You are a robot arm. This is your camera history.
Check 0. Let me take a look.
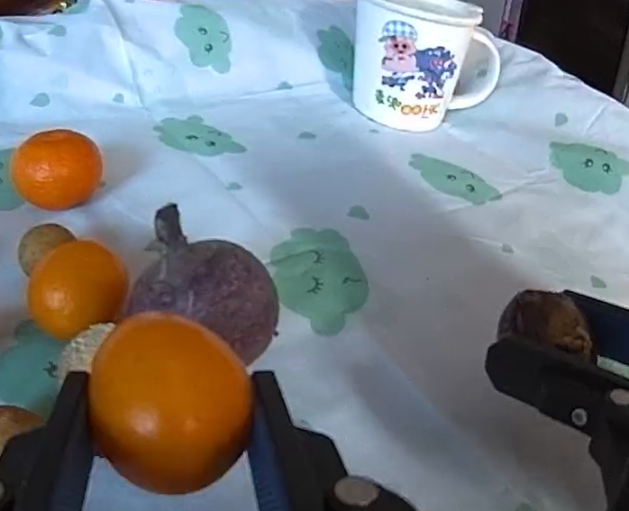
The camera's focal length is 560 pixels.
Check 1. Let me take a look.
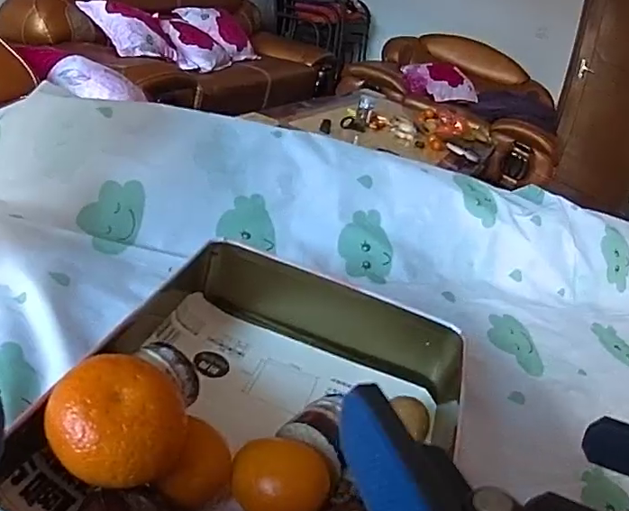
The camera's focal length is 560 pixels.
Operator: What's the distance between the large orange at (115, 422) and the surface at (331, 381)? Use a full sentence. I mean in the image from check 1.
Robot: Taking depth into account, the large orange at (115, 422) and the surface at (331, 381) are 15.1 cm apart.
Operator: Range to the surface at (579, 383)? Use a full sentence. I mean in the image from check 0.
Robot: The photo places the surface at (579, 383) at a depth of 13.8 cm.
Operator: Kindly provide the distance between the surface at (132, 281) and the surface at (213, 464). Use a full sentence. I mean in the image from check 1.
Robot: Taking depth into account, the surface at (132, 281) and the surface at (213, 464) are 15.5 cm apart.
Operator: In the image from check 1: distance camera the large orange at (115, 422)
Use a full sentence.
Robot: The depth of the large orange at (115, 422) is 15.6 cm.
